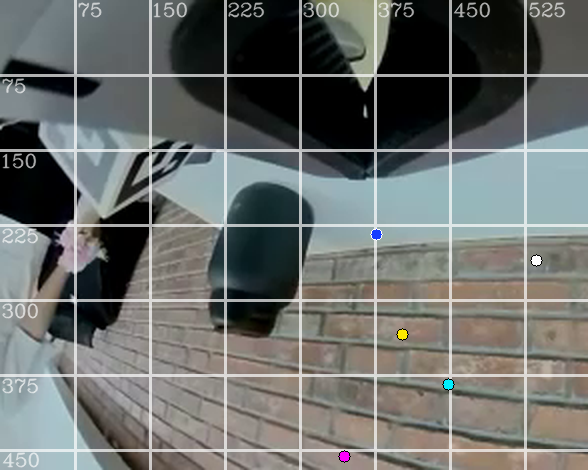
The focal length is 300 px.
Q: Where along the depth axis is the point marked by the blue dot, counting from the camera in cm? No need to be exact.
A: 52
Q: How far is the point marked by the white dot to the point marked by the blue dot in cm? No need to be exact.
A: 27
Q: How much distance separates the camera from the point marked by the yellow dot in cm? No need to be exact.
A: 44
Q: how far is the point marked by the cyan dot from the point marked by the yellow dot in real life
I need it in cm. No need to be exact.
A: 11
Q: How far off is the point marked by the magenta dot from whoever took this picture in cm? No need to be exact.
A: 39
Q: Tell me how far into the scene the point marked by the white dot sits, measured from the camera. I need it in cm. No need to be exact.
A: 35
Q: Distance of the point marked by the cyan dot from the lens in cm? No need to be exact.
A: 35
